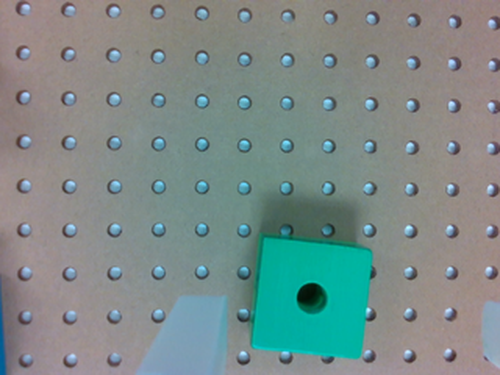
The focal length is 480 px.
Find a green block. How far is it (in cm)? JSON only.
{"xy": [311, 282], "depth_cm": 25.7}
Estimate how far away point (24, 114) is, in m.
0.276
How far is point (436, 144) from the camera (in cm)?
29.2
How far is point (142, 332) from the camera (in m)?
0.282
